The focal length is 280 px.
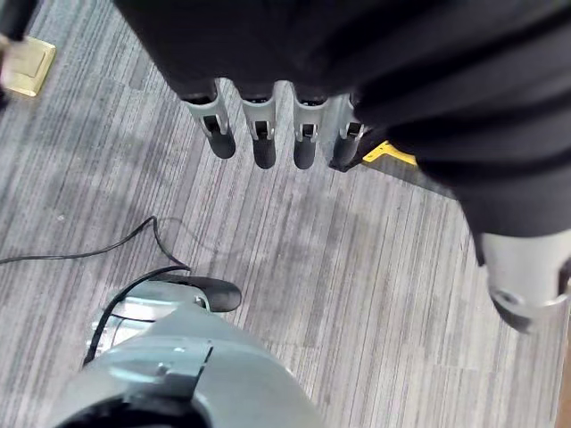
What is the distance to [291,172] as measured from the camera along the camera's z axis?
67.2cm

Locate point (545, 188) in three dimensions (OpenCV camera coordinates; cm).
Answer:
(5.8, -1.0, 6.4)

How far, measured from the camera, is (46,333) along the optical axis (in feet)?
1.73

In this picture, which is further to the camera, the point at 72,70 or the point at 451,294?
the point at 451,294

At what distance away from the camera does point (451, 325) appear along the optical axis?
2.646 ft

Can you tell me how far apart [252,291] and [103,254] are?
31.1 cm

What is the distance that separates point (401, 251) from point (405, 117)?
75.9cm

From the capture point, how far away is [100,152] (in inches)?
22.32

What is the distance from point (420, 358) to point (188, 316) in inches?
29.95

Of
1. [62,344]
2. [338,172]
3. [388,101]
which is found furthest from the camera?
[338,172]

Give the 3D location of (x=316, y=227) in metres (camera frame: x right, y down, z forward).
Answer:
(0.061, -0.006, 0.685)

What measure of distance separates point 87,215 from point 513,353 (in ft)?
4.10

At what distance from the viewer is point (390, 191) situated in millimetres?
765

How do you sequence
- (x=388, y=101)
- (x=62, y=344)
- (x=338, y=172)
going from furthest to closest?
(x=338, y=172) > (x=62, y=344) > (x=388, y=101)

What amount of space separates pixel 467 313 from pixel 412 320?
204mm

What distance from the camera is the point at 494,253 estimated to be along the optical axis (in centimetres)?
8.6

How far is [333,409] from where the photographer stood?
0.68m

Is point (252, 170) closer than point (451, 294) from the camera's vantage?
Yes

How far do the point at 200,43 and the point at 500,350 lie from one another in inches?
44.87

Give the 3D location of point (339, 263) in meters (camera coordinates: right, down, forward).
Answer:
(0.120, 0.084, 0.699)

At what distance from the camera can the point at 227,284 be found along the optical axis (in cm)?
60.3

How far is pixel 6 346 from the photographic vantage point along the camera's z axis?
50.5cm

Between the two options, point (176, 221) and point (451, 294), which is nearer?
point (176, 221)
